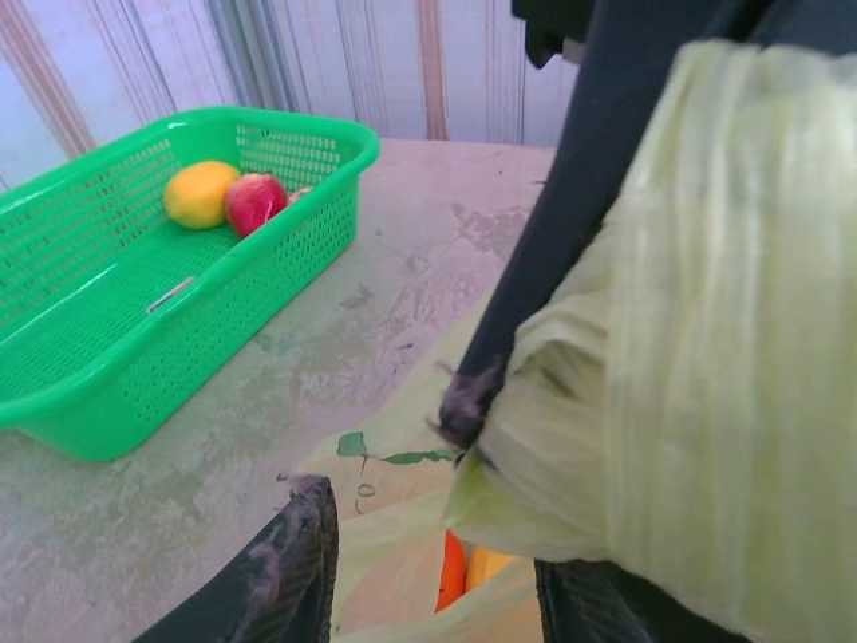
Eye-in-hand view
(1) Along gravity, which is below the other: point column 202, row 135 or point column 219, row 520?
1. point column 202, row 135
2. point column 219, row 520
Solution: 2.
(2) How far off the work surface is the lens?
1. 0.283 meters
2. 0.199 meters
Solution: 1.
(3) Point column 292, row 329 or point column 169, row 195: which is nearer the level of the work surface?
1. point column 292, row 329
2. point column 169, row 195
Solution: 1.
